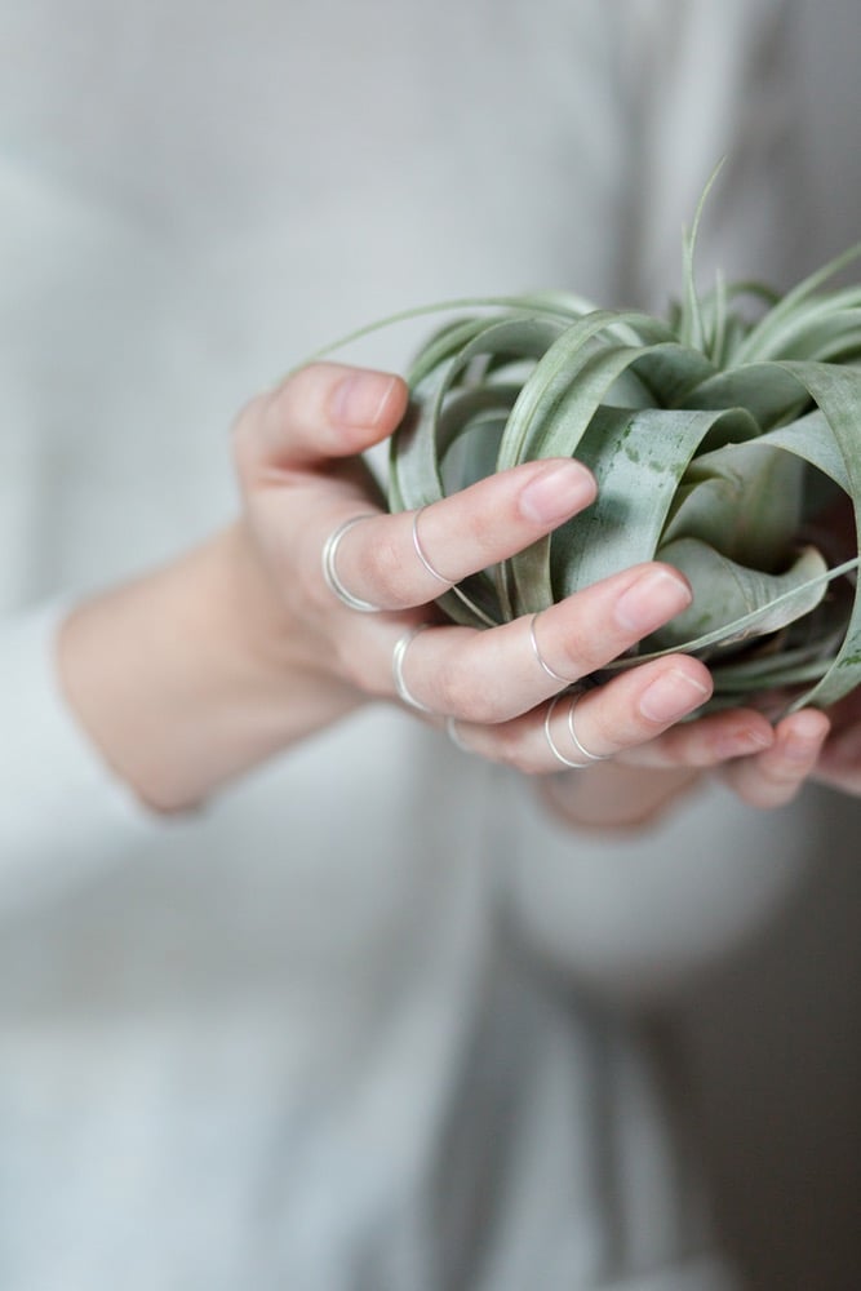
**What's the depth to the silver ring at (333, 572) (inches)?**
around 15.1 inches

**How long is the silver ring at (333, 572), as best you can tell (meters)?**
around 0.018 meters

